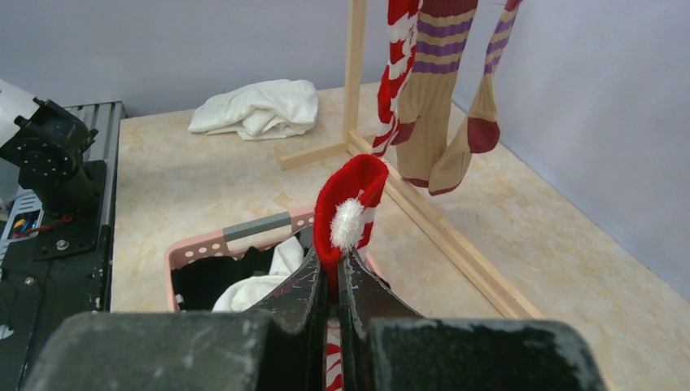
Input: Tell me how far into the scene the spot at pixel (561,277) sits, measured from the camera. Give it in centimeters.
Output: I'd say 49.0 centimeters.
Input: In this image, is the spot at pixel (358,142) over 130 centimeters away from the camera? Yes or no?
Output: no
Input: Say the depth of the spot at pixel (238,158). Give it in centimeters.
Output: Its depth is about 63.2 centimeters.
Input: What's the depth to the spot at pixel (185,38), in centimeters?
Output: 70.6 centimeters.
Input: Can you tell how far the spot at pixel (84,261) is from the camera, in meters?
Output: Estimated at 0.456 meters.
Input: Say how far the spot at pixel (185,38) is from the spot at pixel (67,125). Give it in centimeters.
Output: About 34.9 centimeters, straight-line.
